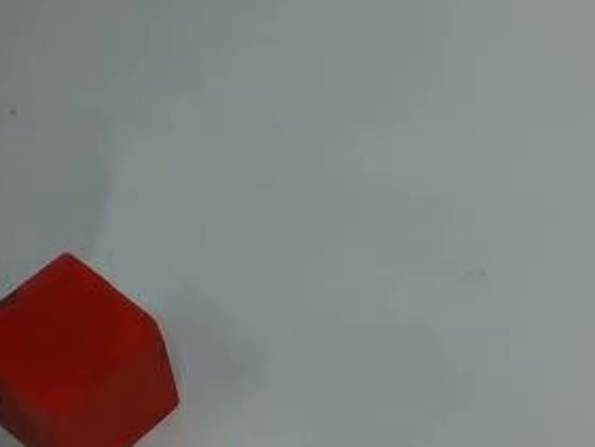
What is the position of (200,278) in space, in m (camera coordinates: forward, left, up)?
(0.497, 0.037, -0.021)

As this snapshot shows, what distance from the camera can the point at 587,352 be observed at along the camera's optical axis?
46.2cm

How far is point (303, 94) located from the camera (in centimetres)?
56.2

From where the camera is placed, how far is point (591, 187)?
0.515 meters

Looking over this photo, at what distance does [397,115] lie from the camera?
0.550m

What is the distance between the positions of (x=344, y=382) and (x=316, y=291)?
0.043 metres

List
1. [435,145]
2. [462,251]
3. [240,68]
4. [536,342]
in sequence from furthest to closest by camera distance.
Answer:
[240,68], [435,145], [462,251], [536,342]

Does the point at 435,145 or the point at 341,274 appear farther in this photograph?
the point at 435,145

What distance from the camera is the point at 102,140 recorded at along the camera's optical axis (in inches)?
21.68

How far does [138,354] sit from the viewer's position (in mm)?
419

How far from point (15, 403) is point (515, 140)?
0.236 m

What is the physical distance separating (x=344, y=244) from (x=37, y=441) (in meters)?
0.142

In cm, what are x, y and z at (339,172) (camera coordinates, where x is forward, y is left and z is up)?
(53.0, -1.7, 2.1)

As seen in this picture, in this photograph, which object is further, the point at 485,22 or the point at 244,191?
the point at 485,22

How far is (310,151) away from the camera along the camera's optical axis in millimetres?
538

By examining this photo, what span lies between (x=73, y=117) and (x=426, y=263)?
0.564 ft

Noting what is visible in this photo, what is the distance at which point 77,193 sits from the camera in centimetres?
53.1
